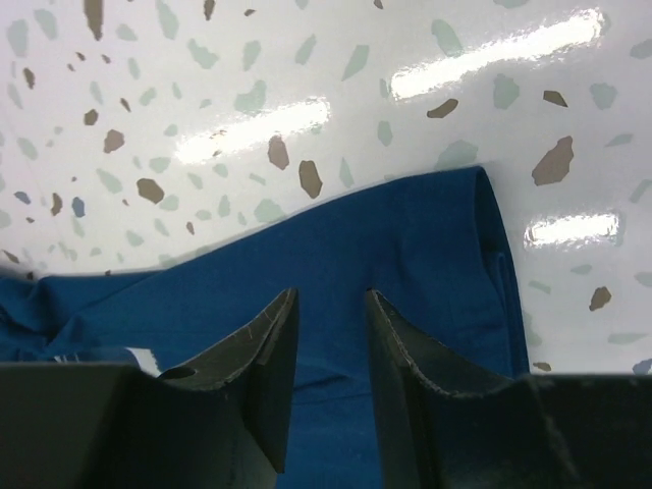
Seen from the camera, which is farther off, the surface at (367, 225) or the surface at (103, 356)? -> The surface at (103, 356)
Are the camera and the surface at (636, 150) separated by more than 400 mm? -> No
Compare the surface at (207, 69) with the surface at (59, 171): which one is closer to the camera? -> The surface at (207, 69)
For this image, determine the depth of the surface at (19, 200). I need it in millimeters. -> 302 mm
